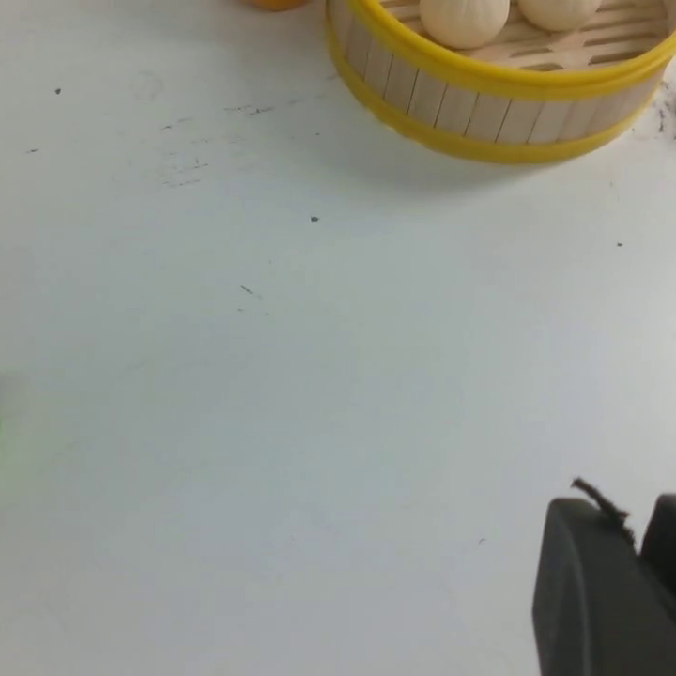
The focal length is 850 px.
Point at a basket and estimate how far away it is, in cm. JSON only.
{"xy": [526, 99], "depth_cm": 47.0}
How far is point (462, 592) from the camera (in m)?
0.394
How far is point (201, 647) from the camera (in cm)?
37.9
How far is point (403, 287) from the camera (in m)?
0.472
